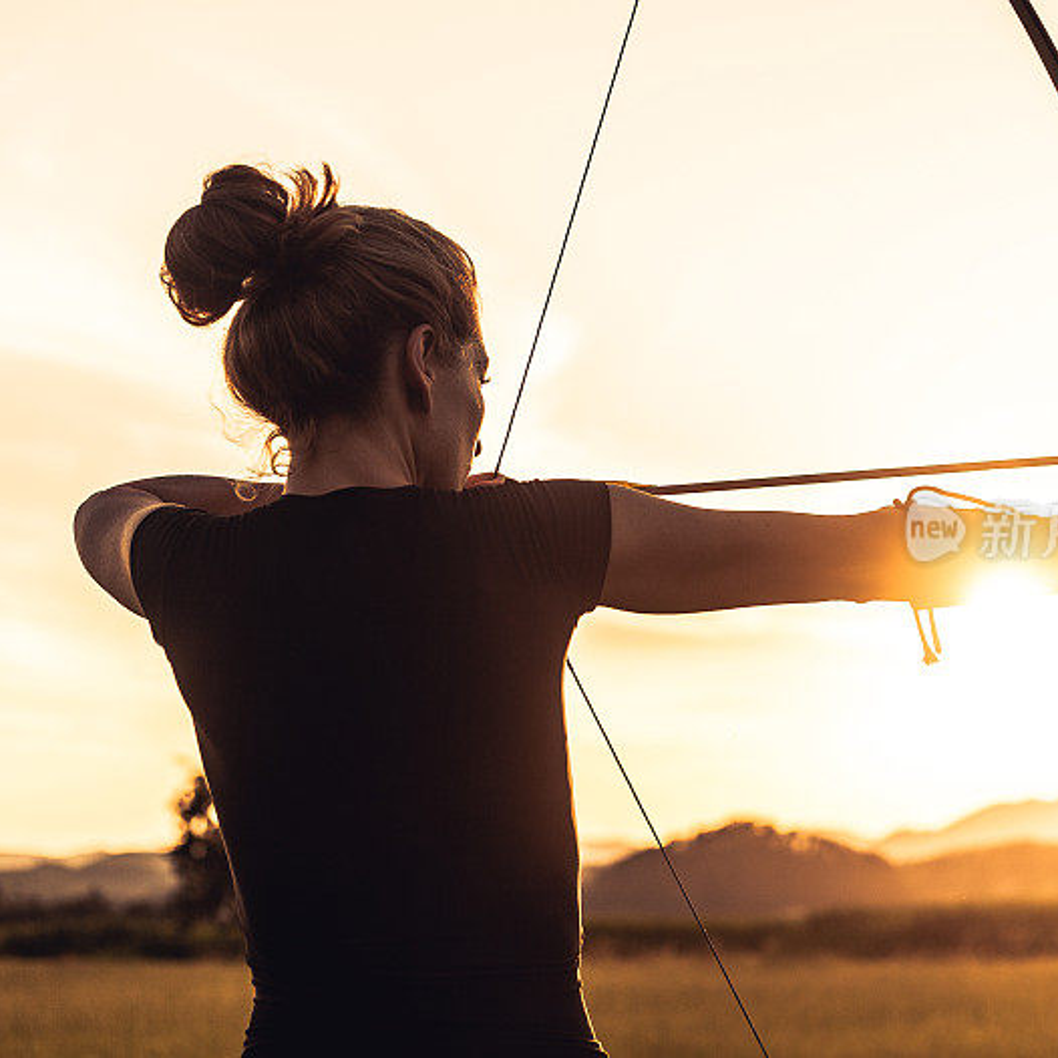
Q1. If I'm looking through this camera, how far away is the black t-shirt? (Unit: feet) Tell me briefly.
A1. It's about 5.9 ft away.

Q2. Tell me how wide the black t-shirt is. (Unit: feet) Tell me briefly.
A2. Close to 1.3 ft.

